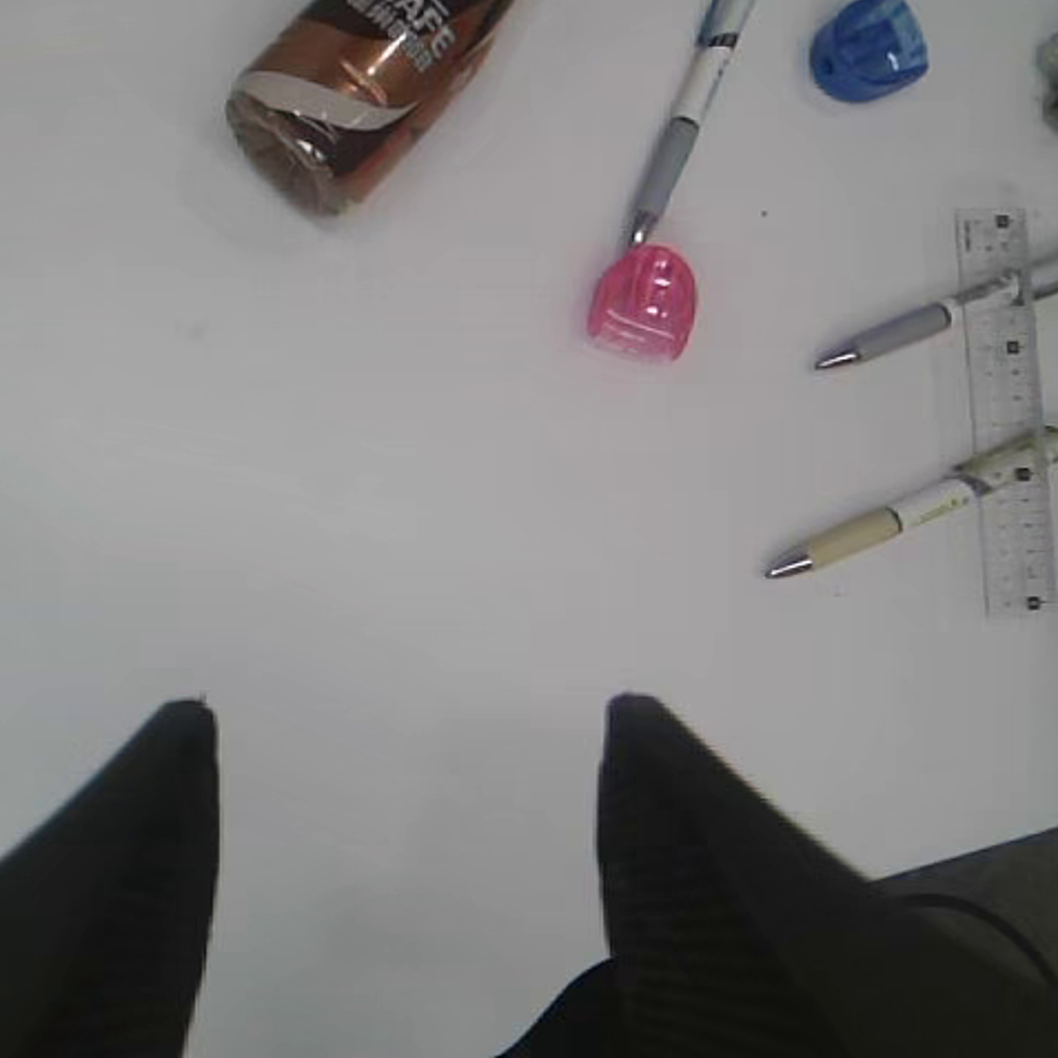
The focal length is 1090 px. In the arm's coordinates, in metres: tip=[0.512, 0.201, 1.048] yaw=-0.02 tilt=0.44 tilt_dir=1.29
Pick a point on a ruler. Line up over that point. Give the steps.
Ruler: at (1001, 338)
Where the gripper would land: (305, 615)
Offset right in the picture ≈ 0.276 m
Offset up in the picture ≈ 0.111 m
Picture right, in the arm's axes = (cos(yaw), sin(yaw)) = (cos(-0.02), sin(-0.02)) = (1.000, -0.020)
Picture up, in the arm's axes = (-sin(yaw), cos(yaw)) = (0.020, 1.000)
Move = offset right × picture right + offset up × picture up = 0.276 × (1.000, -0.020) + 0.111 × (0.020, 1.000) = (0.278, 0.105) m
Target = tip + move = (0.512, 0.201) + (0.278, 0.105) = (0.790, 0.306) m
Length of the move = √(0.278² + 0.105²) = 0.297 m
Lined up to begin with (within 0.02 m)? 0.297 ≥ 0.02, so no
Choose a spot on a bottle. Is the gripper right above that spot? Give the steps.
Bottle: at (336, 103)
Where the gripper would land: (305, 615)
Offset right in the picture ≈ 0.006 m
Offset up in the picture ≈ 0.169 m
Picture right, in the arm's axes = (cos(yaw), sin(yaw)) = (cos(-0.02), sin(-0.02)) = (1.000, -0.020)
Picture up, in the arm's axes = (-sin(yaw), cos(yaw)) = (0.020, 1.000)
Move = offset right × picture right + offset up × picture up = 0.006 × (1.000, -0.020) + 0.169 × (0.020, 1.000) = (0.009, 0.169) m
Target = tip + move = (0.512, 0.201) + (0.009, 0.169) = (0.521, 0.370) m
Length of the move = √(0.009² + 0.169²) = 0.169 m
Lined up (within 0.02 m)? 0.169 ≥ 0.02, so no
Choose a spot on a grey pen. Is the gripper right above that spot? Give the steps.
Grey pen: at (706, 80)
Where the gripper would land: (305, 615)
Offset right in the picture ≈ 0.151 m
Offset up in the picture ≈ 0.205 m
Picture right, in the arm's axes = (cos(yaw), sin(yaw)) = (cos(-0.02), sin(-0.02)) = (1.000, -0.020)
Picture up, in the arm's axes = (-sin(yaw), cos(yaw)) = (0.020, 1.000)
Move = offset right × picture right + offset up × picture up = 0.151 × (1.000, -0.020) + 0.205 × (0.020, 1.000) = (0.155, 0.202) m
Target = tip + move = (0.512, 0.201) + (0.155, 0.202) = (0.667, 0.403) m
Length of the move = √(0.155² + 0.202²) = 0.255 m
Lined up (within 0.02 m)? 0.255 ≥ 0.02, so no
